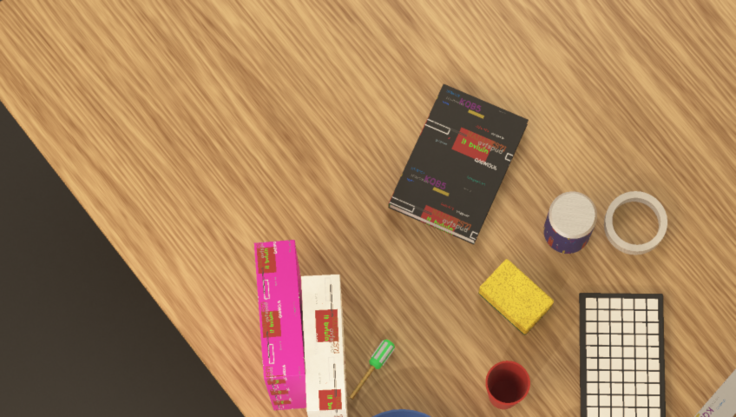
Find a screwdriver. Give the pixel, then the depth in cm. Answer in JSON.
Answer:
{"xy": [376, 362], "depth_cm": 319.6}

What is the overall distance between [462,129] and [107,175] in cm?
56.7

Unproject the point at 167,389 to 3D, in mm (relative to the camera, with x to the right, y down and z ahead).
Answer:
(-369, 333, 3828)

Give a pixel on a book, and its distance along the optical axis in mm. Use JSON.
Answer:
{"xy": [458, 163], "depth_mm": 3269}

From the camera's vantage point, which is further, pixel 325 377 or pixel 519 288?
pixel 519 288

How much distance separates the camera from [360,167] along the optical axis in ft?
10.815

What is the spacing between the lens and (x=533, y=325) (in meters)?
3.210

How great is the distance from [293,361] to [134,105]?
0.616 metres

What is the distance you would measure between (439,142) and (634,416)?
0.524 meters

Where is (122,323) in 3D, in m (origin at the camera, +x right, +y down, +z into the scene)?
(-0.455, 0.214, 3.859)

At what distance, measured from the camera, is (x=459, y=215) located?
324.8cm

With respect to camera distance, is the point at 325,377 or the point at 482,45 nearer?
the point at 325,377

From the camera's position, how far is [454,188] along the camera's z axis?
3.259m

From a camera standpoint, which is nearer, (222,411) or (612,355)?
(612,355)

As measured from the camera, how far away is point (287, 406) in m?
3.168

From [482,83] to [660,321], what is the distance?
475 mm

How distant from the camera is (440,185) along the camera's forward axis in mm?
3260

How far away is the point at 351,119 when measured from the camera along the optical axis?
10.879 ft

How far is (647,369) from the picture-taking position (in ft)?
10.498
